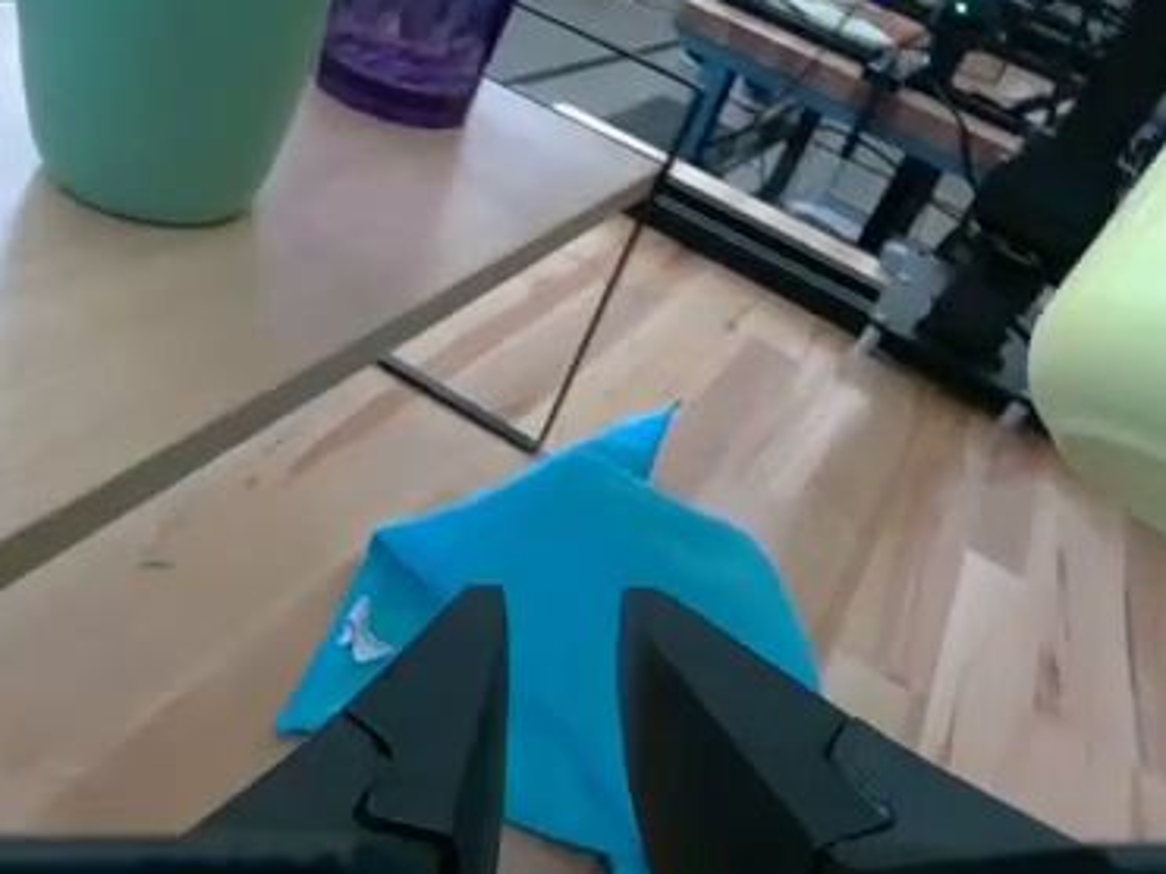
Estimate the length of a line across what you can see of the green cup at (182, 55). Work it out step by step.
Physical size ≈ 6.4 cm
Endpoints: (23, 55), (315, 55)
Apparent size = 315 - 23 = 292 px
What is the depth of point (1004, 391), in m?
0.690
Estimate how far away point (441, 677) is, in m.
0.081
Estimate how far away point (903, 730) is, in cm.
41.6
